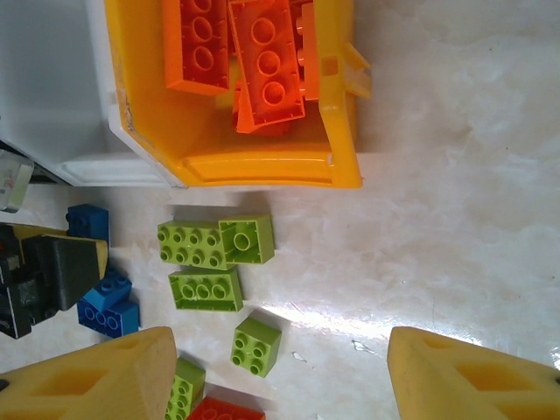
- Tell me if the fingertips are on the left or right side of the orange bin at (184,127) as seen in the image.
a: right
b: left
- a
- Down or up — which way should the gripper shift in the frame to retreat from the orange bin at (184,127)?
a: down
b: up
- a
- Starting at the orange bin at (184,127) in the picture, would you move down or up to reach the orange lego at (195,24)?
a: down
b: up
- b
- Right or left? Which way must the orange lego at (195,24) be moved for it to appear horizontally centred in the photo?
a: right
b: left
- a
